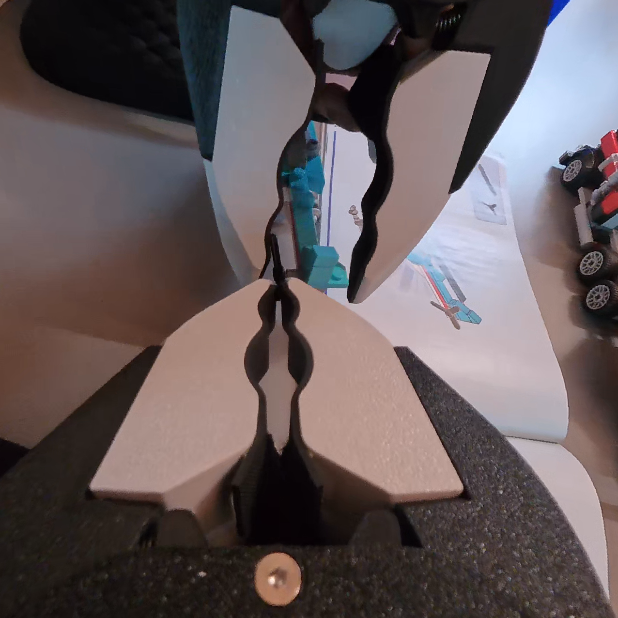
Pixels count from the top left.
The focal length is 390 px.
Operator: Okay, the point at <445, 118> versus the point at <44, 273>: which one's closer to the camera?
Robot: point at <445, 118>
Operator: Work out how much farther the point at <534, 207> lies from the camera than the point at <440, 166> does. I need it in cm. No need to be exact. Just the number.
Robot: 14
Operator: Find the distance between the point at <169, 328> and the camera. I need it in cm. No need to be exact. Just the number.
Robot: 17
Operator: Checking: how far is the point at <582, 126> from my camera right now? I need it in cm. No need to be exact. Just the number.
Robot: 33
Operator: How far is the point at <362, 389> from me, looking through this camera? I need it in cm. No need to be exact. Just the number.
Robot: 9
